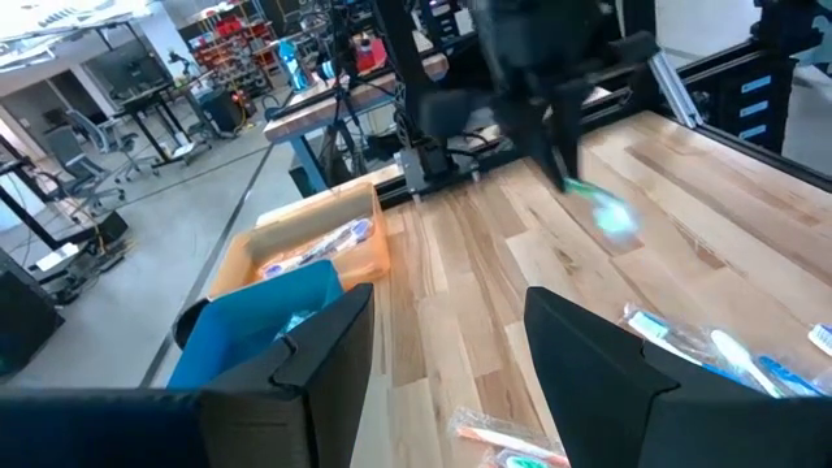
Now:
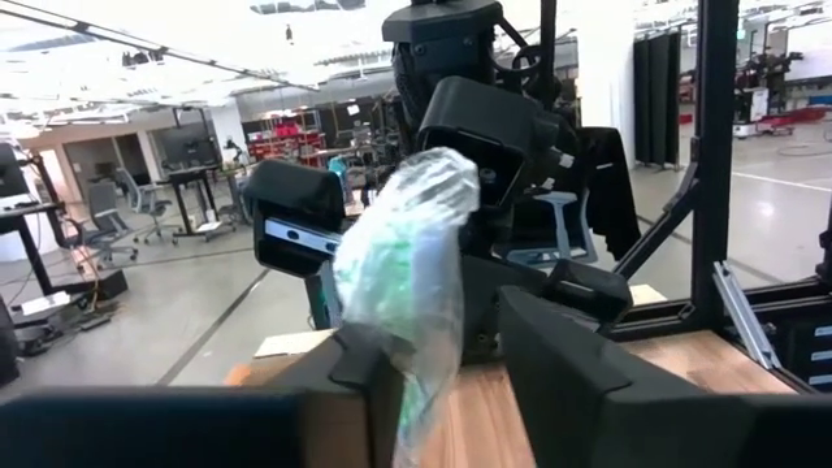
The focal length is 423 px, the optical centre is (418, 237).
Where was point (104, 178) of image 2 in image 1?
[58, 127]
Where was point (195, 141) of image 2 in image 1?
[135, 60]
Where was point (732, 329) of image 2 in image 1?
[665, 104]
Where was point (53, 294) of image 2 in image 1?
[61, 247]
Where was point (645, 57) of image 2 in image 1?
out of view
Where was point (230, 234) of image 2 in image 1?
[208, 152]
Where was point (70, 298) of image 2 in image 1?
[78, 247]
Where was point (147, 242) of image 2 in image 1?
[129, 180]
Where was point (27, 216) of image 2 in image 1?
[1, 180]
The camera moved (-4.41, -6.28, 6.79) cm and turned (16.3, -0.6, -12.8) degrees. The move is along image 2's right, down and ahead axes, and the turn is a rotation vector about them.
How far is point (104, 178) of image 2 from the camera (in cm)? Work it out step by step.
In image 1: (58, 127)
Lens distortion: small
Without the rotation = (58, 127) rotated by (-16.3, 0.6, 12.8) degrees = (103, 178)
Shift in x = 103 - 104 = -1 px, too small to triangulate
Estimated depth ≈ 484.2 cm
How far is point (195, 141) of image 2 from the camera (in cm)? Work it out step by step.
In image 1: (135, 60)
Lens distortion: small
Without the rotation = (135, 60) rotated by (-16.3, 0.6, 12.8) degrees = (195, 138)
Shift in y = 138 - 141 = -3 px, too small to triangulate
Estimated depth ≈ 517.2 cm
